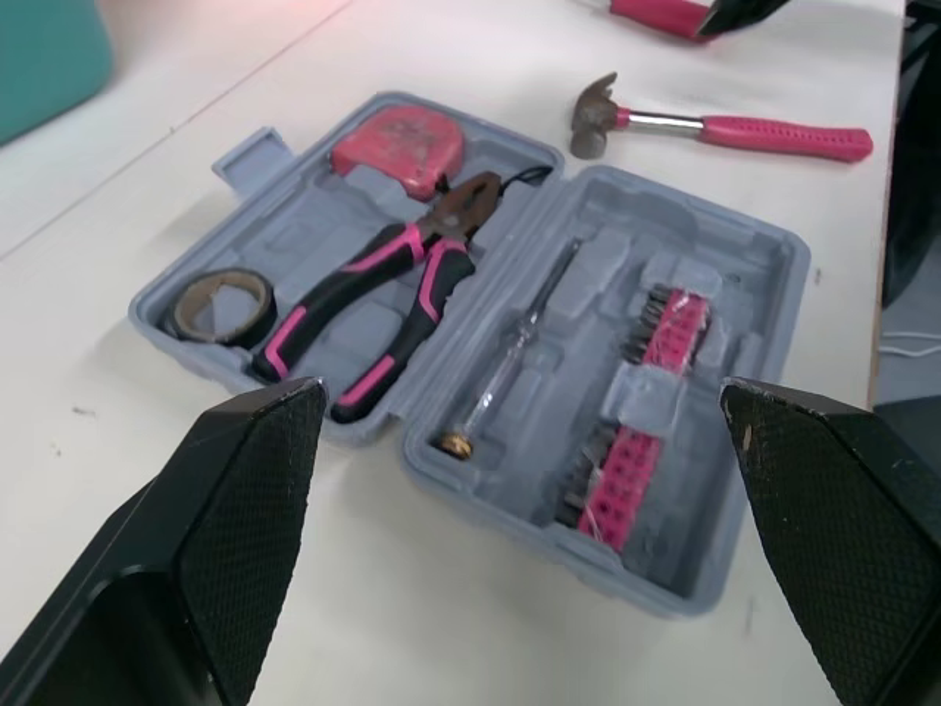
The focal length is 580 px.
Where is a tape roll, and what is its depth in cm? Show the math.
Pixel: (197, 297)
Edges: (175, 299), (277, 313)
Apparent span = sqrt((277 - 175)^2 + (313 - 299)^2) = 103 px
Real span ≈ 4.4 cm
Depth = focal length * real span / apparent span = 580 * 4.4 / 103 = 24.8 cm
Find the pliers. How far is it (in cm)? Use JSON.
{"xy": [438, 236], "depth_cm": 27.6}
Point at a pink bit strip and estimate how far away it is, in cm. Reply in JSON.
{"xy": [409, 236], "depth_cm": 26.8}
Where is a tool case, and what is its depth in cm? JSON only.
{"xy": [305, 216], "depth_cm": 28.5}
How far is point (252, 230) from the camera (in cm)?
27.4
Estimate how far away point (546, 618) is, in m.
0.194
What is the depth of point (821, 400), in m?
0.081
